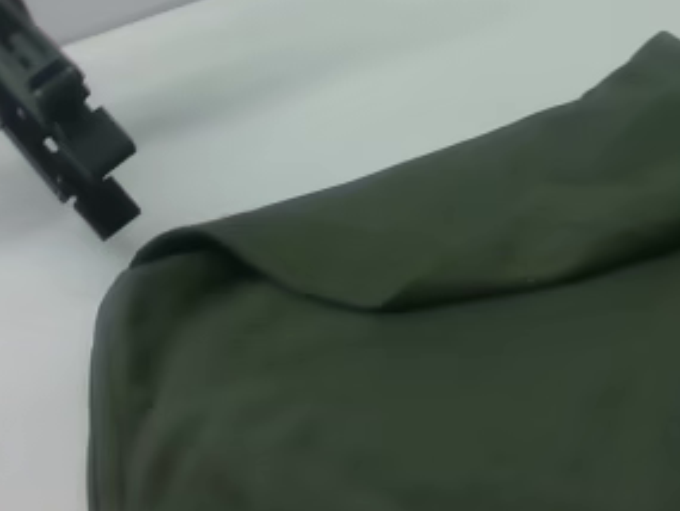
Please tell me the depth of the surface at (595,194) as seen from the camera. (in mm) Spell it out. five hundred eight millimetres
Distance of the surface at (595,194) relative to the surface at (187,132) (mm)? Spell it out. two hundred forty-nine millimetres
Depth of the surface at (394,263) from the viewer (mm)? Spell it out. four hundred ninety-nine millimetres
